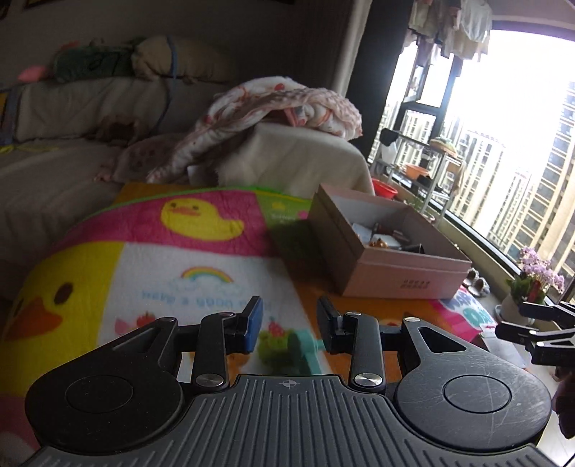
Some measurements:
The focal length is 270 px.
- real distance pixel (160, 309) to the handle @ (306, 350) (meters): 0.13
- distance between pixel (178, 97) and pixel (434, 149) (meters): 1.96
- pixel (296, 50) → pixel (444, 172) length (meters): 1.76
